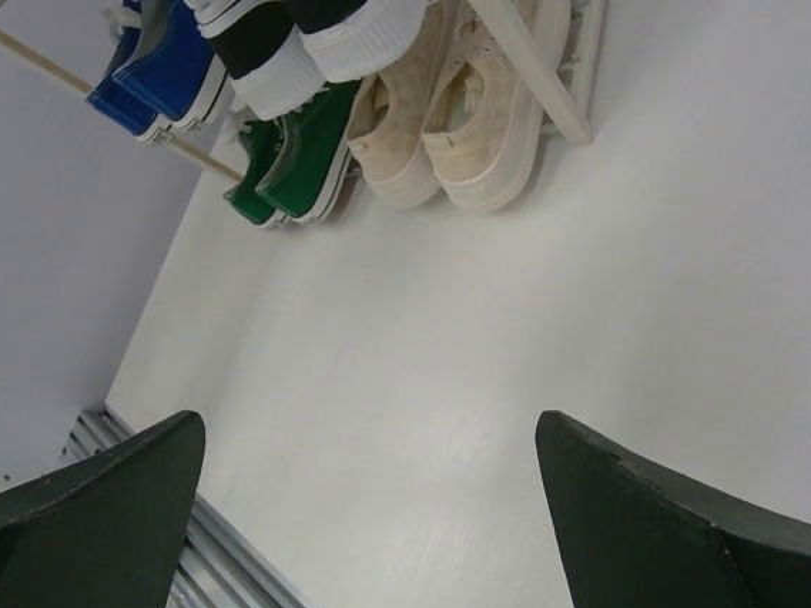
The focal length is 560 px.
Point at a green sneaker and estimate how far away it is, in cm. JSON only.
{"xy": [261, 135], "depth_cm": 64.2}
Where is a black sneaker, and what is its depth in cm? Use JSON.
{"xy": [352, 39], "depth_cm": 33.0}
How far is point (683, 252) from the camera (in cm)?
40.3
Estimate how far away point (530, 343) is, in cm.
45.9
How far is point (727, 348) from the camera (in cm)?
36.9
